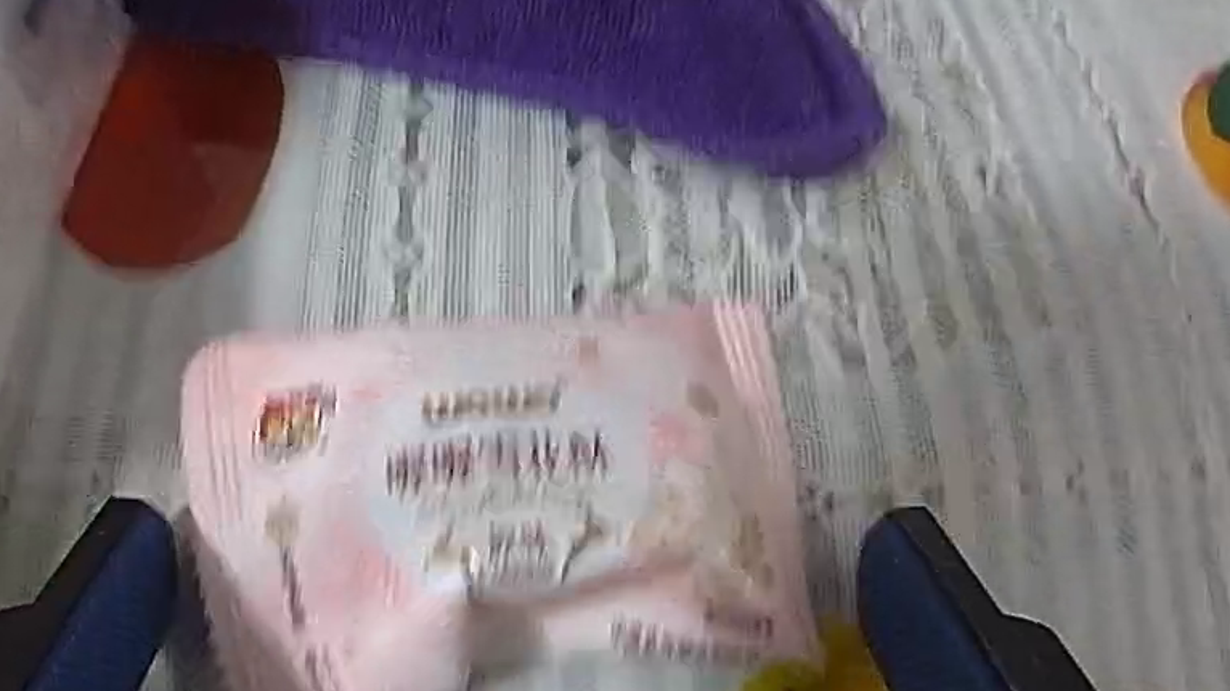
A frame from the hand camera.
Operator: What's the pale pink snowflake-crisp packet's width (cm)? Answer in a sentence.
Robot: Width-wise, the pale pink snowflake-crisp packet comes in at 4.2 centimetres.
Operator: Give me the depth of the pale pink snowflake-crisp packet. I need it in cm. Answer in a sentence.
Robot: The scene depth at the pale pink snowflake-crisp packet is 10.3 centimetres.
